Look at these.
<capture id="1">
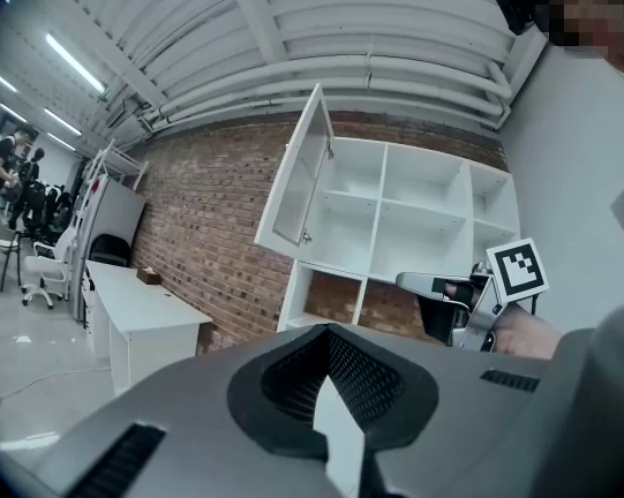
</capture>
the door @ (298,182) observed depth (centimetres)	56.7
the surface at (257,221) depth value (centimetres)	115.0
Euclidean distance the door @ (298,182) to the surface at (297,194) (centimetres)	4.3
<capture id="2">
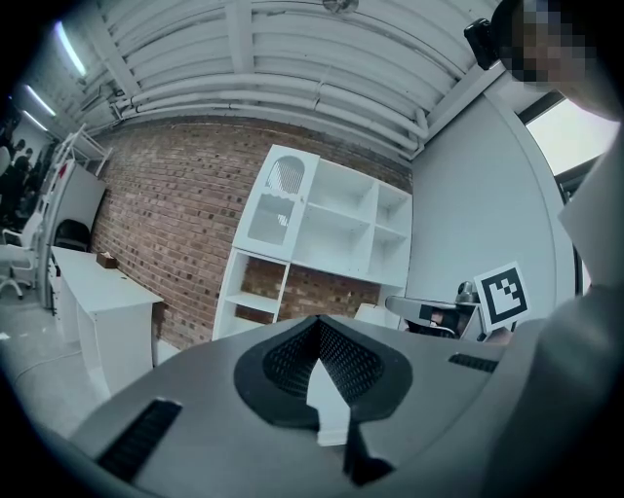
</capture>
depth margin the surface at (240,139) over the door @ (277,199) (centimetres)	34.7
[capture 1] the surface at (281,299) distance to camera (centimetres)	101.0
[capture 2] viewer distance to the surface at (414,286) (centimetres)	112.4
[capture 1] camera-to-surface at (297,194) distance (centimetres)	58.1
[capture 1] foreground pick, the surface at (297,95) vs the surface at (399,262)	surface at (399,262)
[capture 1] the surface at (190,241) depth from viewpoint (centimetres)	126.7
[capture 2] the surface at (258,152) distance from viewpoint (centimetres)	109.1
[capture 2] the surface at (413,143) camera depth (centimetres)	105.2
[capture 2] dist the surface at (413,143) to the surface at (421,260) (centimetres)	110.6
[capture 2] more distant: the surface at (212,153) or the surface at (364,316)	surface at (212,153)
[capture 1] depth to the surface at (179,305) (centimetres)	105.5
